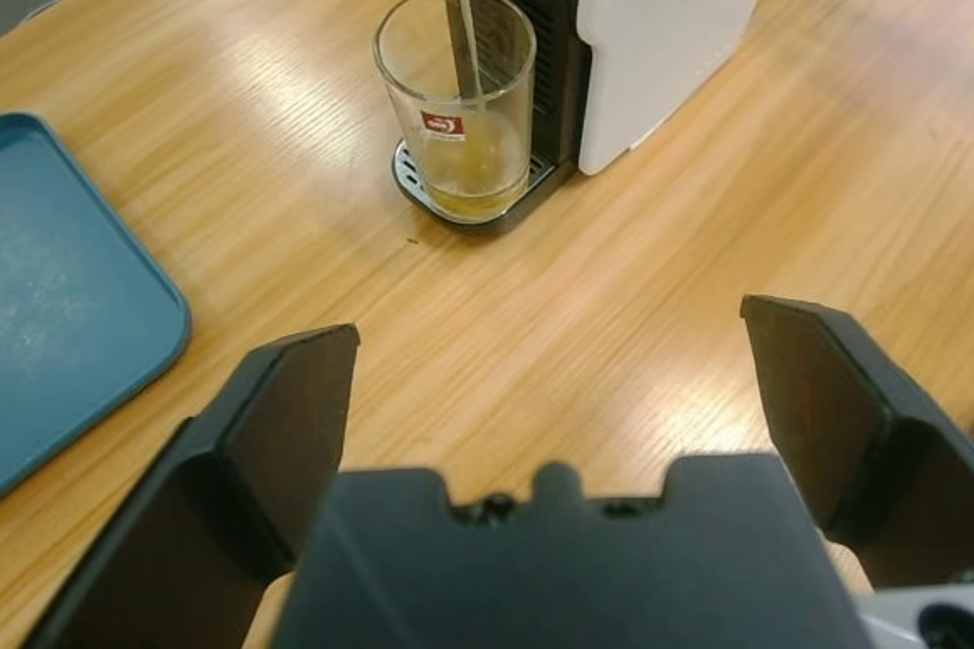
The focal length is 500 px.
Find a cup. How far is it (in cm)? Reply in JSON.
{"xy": [458, 76], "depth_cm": 28.5}
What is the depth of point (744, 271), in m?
0.315
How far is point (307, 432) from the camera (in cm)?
9.6
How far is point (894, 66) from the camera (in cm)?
38.6
